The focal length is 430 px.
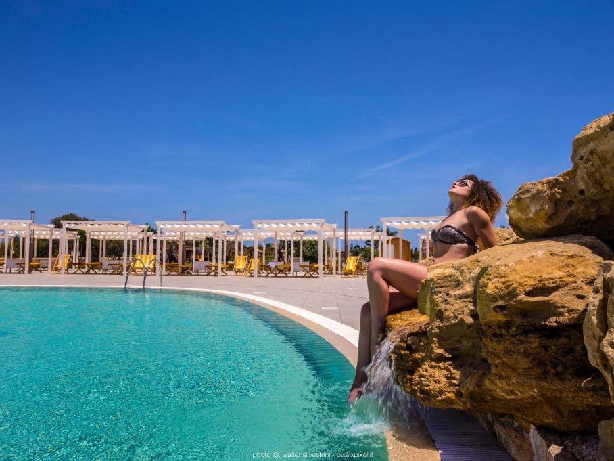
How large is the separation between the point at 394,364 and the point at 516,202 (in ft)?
3.30

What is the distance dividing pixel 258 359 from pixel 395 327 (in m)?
2.20

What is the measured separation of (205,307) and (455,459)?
23.0 feet

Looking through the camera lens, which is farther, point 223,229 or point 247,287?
point 223,229

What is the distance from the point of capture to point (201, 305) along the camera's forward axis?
868 cm

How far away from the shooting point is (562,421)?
60.2 inches

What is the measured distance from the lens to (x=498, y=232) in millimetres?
3218

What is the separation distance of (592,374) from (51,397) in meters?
3.34

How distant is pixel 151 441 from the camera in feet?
7.79

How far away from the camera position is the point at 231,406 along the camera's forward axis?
2890mm

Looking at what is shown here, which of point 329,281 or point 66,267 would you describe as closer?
point 329,281

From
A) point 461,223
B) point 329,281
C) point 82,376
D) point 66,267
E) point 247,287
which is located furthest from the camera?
point 66,267

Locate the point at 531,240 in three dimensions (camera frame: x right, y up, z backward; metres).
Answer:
(1.09, -0.05, -2.08)

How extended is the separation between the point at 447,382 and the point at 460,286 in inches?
16.4

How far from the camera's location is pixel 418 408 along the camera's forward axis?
2625mm

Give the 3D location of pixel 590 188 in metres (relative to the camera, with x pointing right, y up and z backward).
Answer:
(1.22, 0.18, -1.85)

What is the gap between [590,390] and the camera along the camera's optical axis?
143cm

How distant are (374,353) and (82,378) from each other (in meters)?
2.54

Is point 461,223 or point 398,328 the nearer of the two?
point 398,328

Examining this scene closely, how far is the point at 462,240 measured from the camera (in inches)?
106

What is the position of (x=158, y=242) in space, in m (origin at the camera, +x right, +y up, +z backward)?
(-6.75, -0.56, -19.82)

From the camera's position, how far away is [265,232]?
74.3 feet

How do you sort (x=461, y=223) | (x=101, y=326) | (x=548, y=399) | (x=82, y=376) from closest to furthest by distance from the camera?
(x=548, y=399) → (x=461, y=223) → (x=82, y=376) → (x=101, y=326)
